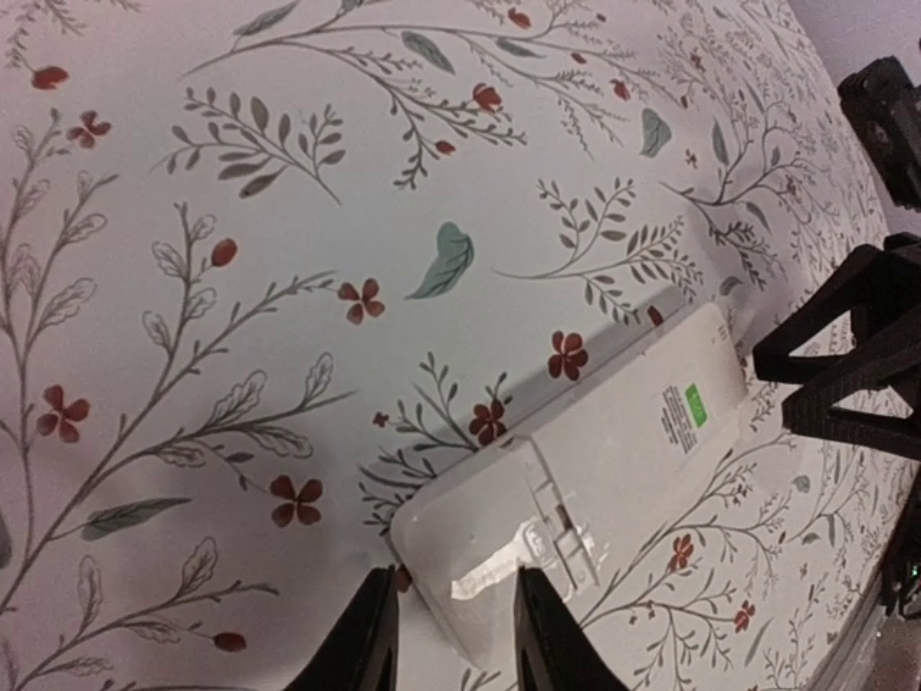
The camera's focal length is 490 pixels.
Operator: how much do we shift the wrist sideways to center the fingers on the latch @ (561, 531)
I need it in cm.
Robot: 2.9 to the right
Operator: I need the approach-axis distance from the fingertips to the latch @ (561, 531). I need it in cm.
Robot: 3.0
Operator: How far away from the fingertips is the green label @ (698, 405) (cm)?
Robot: 11.0
